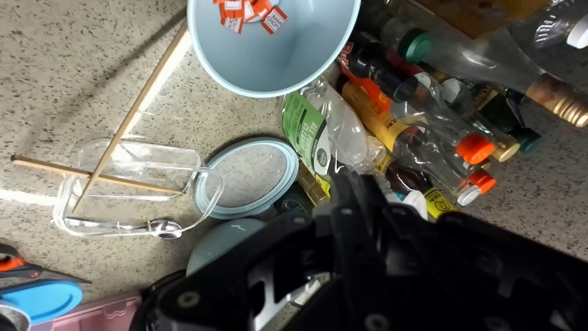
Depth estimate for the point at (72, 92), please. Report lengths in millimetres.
358 mm
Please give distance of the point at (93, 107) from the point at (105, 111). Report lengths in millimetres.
13 mm
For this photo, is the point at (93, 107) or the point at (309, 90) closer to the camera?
The point at (93, 107)
